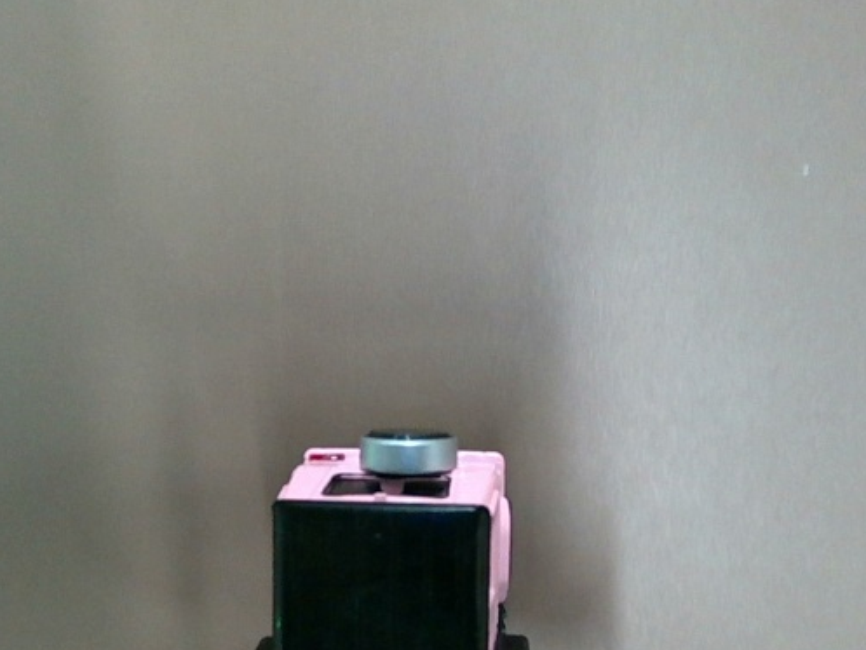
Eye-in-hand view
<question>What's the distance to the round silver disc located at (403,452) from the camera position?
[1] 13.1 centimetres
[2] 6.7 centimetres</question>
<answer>[1]</answer>
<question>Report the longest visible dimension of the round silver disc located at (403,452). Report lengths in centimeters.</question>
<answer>1.9 centimetres</answer>
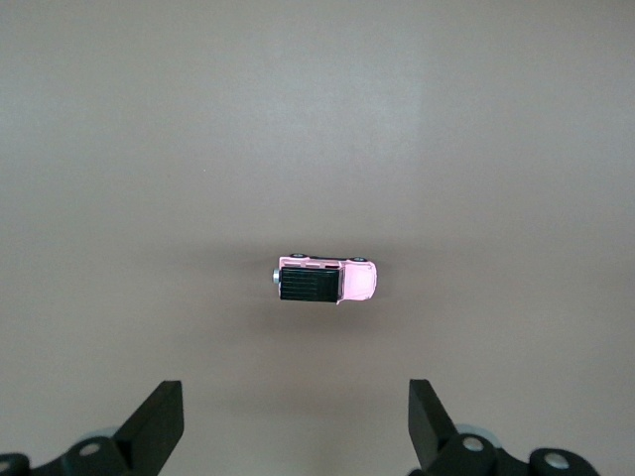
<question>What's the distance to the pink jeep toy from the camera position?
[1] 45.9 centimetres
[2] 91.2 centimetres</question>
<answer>[1]</answer>
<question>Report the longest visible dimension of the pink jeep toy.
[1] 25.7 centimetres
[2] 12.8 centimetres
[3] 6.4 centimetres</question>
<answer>[2]</answer>
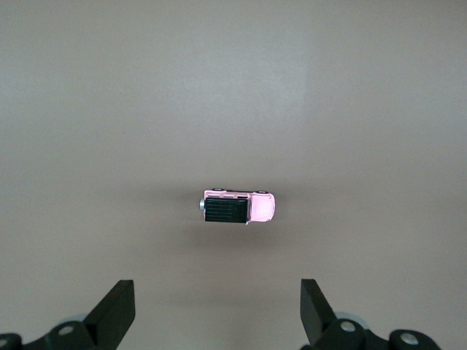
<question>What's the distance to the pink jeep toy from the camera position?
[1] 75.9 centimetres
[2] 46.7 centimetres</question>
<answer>[2]</answer>
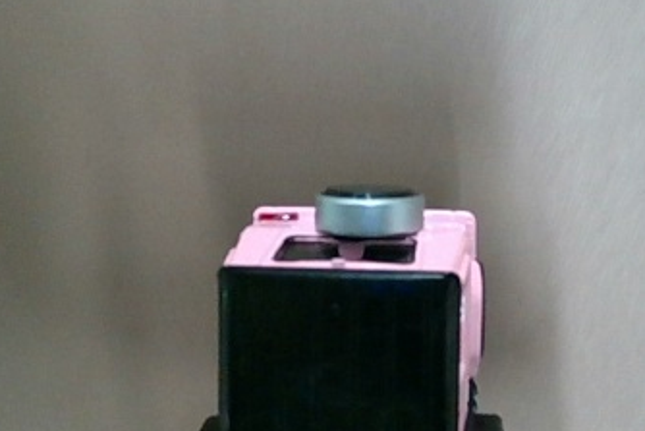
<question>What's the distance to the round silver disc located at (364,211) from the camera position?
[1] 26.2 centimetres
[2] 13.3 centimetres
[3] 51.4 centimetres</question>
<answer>[2]</answer>
